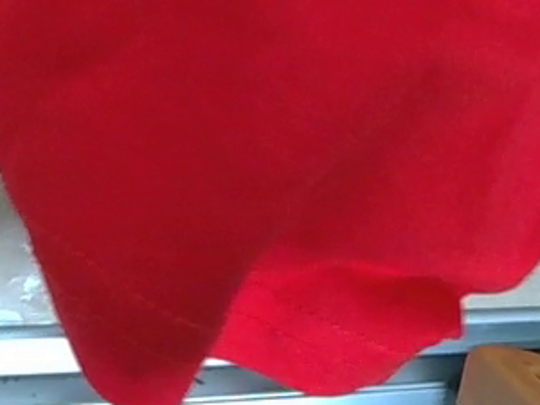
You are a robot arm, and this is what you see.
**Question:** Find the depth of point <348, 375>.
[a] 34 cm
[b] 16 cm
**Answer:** [b]

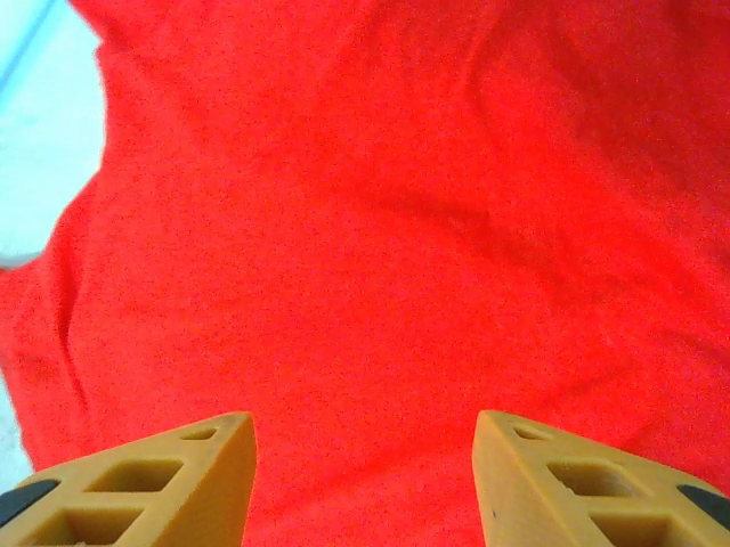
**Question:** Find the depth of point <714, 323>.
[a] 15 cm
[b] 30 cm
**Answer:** [a]

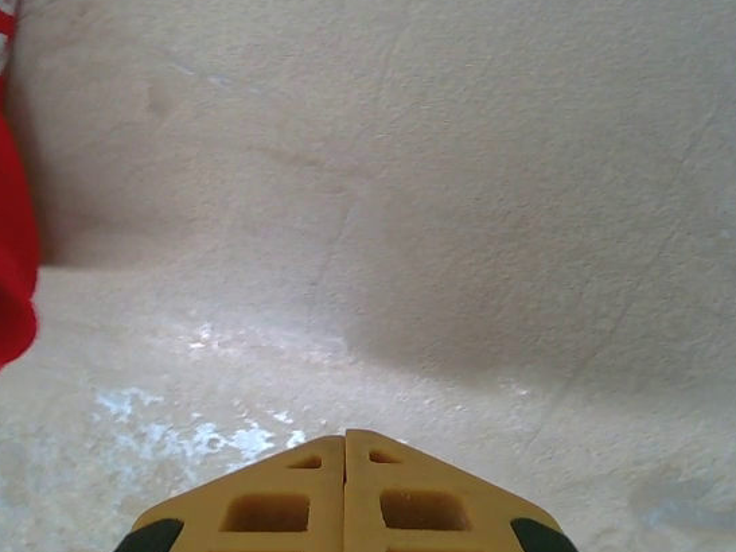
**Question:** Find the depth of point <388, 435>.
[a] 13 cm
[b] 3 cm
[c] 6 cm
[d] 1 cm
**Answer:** [a]

